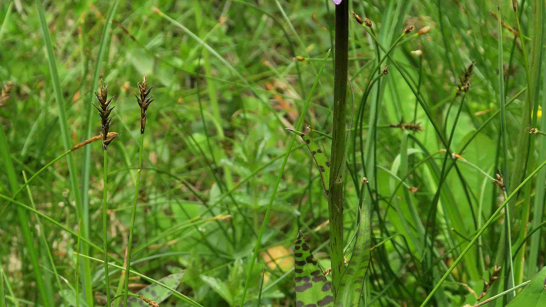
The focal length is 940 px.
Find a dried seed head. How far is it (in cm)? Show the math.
Location: (104, 112)
Endpoints: (100, 80), (106, 148)
Apparent size = sqrt((106 - 100)^2 + (148 - 80)^2) = 68 px
Actual size: about 2.2 cm
Distance from the camera = focal length * actual size / apparent size = 940 * 2.2 / 68 = 30.4 cm
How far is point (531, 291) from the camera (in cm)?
33.9
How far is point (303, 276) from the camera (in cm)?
35.1
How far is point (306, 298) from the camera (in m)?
0.353
